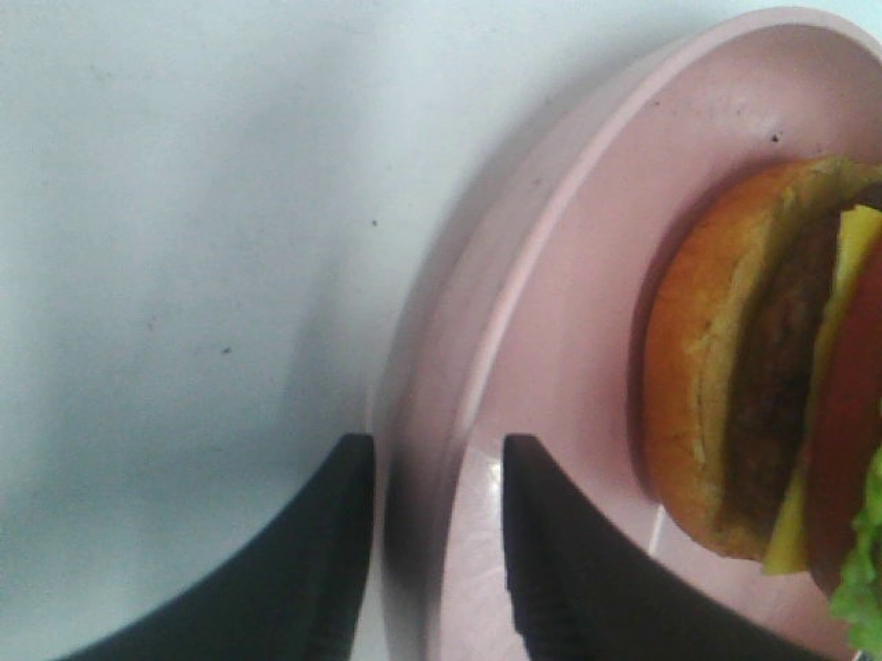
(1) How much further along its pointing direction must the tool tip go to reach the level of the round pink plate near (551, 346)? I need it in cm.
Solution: 4.2
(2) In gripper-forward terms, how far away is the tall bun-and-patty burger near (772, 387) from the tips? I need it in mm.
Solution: 30
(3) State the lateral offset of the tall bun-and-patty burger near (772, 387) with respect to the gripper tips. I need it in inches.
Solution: right by 2.8
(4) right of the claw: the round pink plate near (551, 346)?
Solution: Yes.
